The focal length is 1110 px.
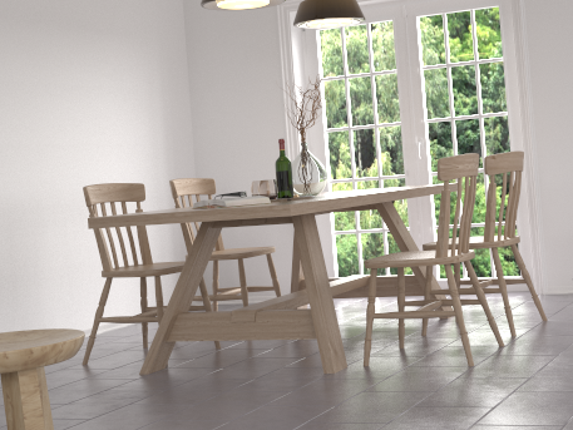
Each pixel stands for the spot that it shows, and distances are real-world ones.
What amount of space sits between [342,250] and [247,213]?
320 cm

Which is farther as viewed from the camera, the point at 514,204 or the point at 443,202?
the point at 514,204

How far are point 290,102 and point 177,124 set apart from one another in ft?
2.69

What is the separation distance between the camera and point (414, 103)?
746cm

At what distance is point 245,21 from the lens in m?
7.78

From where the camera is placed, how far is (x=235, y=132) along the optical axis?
787cm

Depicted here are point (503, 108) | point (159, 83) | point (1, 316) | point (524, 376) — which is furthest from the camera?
point (159, 83)

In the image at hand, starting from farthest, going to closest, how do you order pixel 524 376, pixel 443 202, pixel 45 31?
1. pixel 45 31
2. pixel 443 202
3. pixel 524 376

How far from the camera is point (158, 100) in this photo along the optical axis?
25.1 feet

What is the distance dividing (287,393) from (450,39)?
356cm

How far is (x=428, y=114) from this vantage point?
7435 millimetres

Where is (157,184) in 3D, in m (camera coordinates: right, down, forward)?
(-0.87, -0.21, 7.59)

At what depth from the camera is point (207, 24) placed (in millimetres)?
7912

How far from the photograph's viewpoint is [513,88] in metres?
7.14

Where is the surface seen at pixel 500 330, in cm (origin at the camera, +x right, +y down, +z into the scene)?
(109, 59, 564)

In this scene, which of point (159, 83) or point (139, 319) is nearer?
point (139, 319)

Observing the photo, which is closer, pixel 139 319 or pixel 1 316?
pixel 139 319

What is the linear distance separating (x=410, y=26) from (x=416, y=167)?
0.95 m

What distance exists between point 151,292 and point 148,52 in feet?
5.30

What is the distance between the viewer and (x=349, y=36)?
7659mm

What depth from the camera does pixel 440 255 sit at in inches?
190

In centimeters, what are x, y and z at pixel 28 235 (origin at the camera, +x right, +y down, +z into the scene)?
(-145, 11, 641)

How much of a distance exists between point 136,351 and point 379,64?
2727 mm
